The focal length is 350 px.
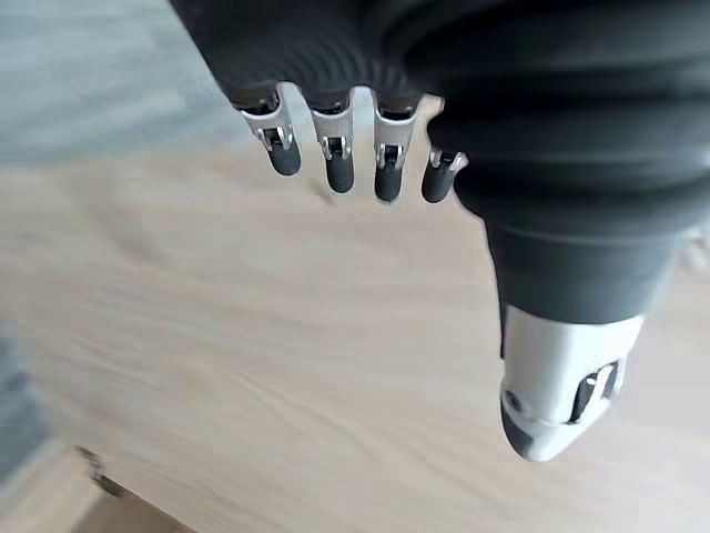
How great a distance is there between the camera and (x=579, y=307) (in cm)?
6.4

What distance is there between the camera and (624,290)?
0.062 meters

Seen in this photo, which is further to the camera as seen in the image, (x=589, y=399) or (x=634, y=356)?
(x=634, y=356)

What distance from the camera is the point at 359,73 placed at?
72 mm

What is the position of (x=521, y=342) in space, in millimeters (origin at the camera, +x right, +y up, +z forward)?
(35, -12, 76)

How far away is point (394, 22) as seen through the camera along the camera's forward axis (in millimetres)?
58

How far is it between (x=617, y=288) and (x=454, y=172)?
0.090 metres

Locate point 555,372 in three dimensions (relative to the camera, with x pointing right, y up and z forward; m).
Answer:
(0.041, -0.018, 0.074)

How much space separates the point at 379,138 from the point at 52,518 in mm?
735

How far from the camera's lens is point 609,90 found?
49 mm

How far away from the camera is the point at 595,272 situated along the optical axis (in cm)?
6.1

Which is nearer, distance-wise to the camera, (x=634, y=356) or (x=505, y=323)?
(x=505, y=323)

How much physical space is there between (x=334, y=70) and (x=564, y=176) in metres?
0.051

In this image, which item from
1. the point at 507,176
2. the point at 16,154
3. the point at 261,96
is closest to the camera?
the point at 507,176

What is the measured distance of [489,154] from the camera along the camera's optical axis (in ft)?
0.203

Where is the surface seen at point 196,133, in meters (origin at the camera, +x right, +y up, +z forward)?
(-0.091, 0.083, 0.189)

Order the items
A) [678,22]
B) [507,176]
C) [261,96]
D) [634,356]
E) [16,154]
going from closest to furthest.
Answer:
[678,22] → [507,176] → [261,96] → [634,356] → [16,154]

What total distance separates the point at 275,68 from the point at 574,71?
6.0 centimetres

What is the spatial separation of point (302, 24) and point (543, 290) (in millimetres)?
69

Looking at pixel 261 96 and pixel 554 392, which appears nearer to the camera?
pixel 554 392

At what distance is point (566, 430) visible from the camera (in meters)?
0.081

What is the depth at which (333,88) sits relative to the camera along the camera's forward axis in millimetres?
81
